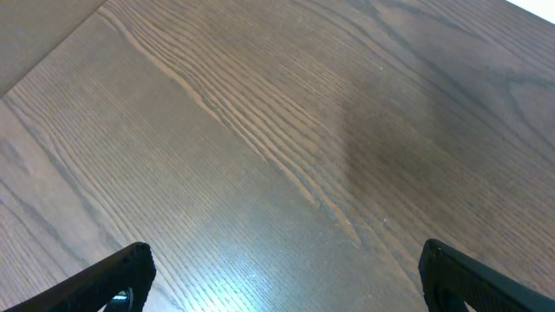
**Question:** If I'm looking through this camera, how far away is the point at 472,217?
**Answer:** 29 cm

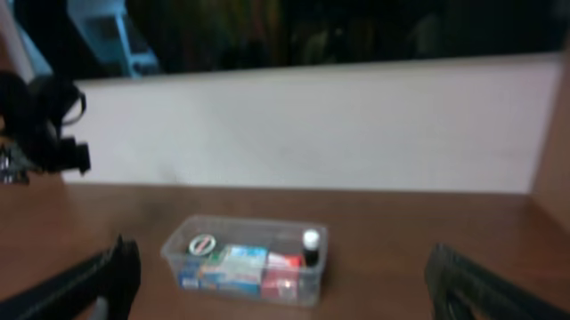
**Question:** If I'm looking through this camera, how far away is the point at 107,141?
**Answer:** 103 cm

